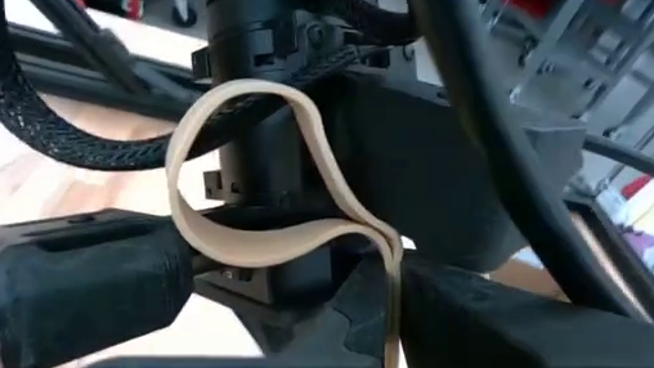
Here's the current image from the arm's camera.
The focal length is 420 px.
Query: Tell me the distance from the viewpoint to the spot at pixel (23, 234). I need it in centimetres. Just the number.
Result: 9.1
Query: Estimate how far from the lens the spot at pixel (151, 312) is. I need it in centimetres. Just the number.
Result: 9.8
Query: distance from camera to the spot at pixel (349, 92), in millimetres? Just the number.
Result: 116
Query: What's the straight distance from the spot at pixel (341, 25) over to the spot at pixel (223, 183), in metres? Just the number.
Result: 0.061
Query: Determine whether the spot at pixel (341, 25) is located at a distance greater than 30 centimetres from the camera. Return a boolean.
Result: false
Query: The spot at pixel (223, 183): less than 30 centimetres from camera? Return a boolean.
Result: true
